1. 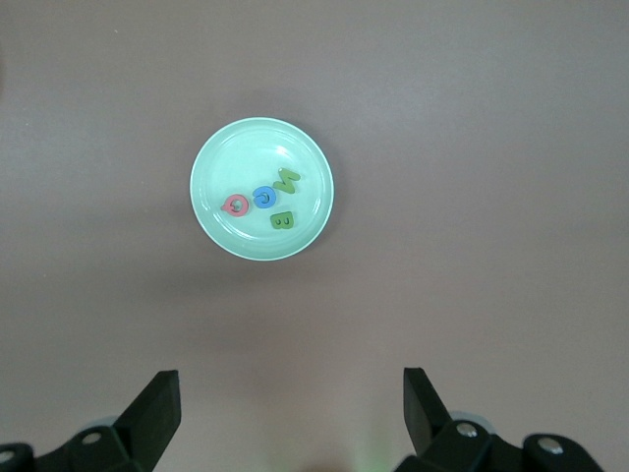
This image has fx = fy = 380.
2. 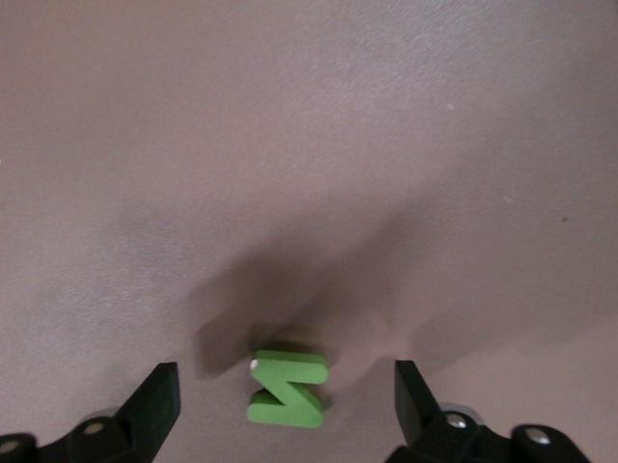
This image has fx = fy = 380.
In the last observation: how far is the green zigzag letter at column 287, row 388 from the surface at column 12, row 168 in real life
roughly 143 mm
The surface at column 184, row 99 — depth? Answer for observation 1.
roughly 524 mm
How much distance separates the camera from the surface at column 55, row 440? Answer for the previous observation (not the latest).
roughly 655 mm
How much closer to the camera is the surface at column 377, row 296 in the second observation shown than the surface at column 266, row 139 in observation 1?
376 mm
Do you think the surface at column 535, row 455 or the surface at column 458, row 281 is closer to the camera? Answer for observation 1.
the surface at column 535, row 455
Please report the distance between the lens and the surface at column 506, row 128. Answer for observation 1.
roughly 524 mm
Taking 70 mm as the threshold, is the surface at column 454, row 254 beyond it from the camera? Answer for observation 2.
yes
